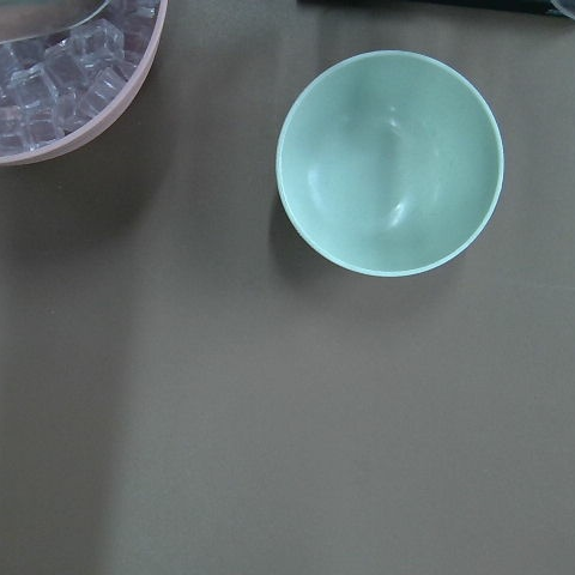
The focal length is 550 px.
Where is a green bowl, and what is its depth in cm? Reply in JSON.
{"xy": [391, 150], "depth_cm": 38.3}
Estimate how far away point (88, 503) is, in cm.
39.0
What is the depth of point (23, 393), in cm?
39.1
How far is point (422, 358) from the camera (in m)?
0.390
